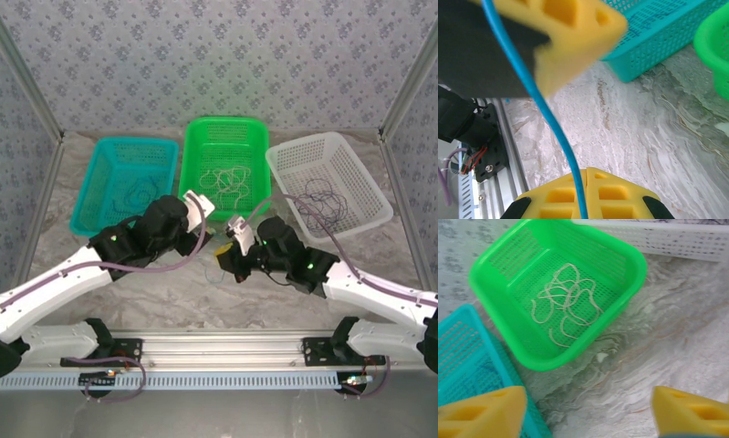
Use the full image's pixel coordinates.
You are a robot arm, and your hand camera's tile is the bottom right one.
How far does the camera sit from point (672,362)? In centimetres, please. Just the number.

29.8

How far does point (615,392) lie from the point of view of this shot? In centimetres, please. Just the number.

30.8

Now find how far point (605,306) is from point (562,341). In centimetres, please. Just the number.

11.6

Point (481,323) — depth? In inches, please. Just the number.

12.9

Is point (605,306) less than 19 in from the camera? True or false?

true

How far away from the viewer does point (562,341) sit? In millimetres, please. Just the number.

375

